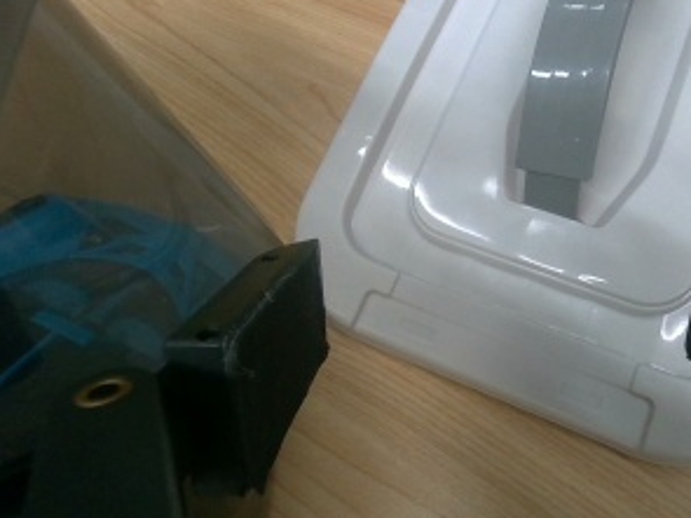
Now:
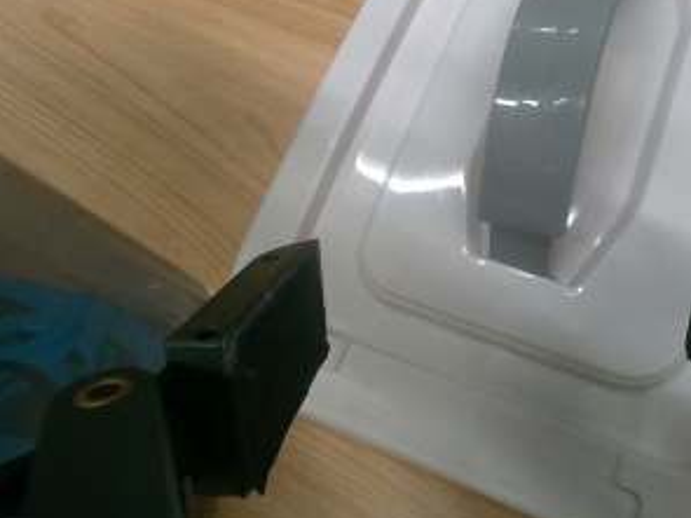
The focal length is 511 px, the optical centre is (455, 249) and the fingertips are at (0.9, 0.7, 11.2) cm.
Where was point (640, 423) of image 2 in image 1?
[654, 342]
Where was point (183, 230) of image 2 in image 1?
[252, 182]
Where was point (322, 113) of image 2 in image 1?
[375, 83]
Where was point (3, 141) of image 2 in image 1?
[94, 106]
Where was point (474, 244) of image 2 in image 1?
[510, 190]
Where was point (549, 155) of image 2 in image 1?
[577, 118]
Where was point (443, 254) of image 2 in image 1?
[483, 199]
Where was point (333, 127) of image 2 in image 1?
[386, 96]
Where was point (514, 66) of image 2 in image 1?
[548, 40]
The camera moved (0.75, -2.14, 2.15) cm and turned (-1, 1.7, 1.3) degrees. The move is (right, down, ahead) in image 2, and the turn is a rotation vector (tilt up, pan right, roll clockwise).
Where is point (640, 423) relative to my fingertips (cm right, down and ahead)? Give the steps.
Match in image 1: (654, 342)
Lens distortion: small
Corrected for the turn = (654, 342) rotated by (1, -1.7, -1.3) degrees = (638, 328)
Disparity in y = 328 - 423 = -95 px
Pixels from centre = 328 - 249 = 79 px
Depth = (focal length * move down - pixels from centre * move ahead) / disparity = (511 * (-2.14) - 79 * 2.15) / (-95) = (-1093.54 - 169.85) / (-95) = -1263.39 / (-95) = 13.3 cm
Right of the camera = (x - centre x) * depth / focal length = (640 - 455) * 13.3 / 511 = 4.8 cm
Down from the camera = (y - centre y) * depth / focal length = (423 - 249) * 13.3 / 511 = 4.5 cm
Offset = (right, down, depth) - fingertips = (4.8, 4.5, 13.3) - (0.9, 0.7, 11.2) = (3.9, 3.8, 2.1) cm
If I closed now, would that point be between the fingertips? no
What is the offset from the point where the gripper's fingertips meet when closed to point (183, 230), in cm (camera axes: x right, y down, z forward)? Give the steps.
Match in image 1: (252, 182)
Lens distortion: small
Corrected for the turn = (252, 182) rotated by (1, -1.7, -1.3) degrees = (232, 177)
Disparity in y = 177 - 230 = -53 px
Pixels from centre = 177 - 249 = -72 px
Depth = (focal length * move down - pixels from centre * move ahead) / disparity = (511 * (-2.14) - (-72) * 2.15) / (-53) = (-1093.54 - (-154.8)) / (-53) = -938.74 / (-53) = 17.7 cm
Right of the camera = (x - centre x) * depth / focal length = (183 - 455) * 17.7 / 511 = -9.4 cm
Down from the camera = (y - centre y) * depth / focal length = (230 - 249) * 17.7 / 511 = -0.7 cm
Offset = (right, down, depth) - fingertips = (-9.4, -0.7, 17.7) - (0.9, 0.7, 11.2) = (-10.3, -1.4, 6.5) cm
If I closed now, would that point be between the fingertips? no
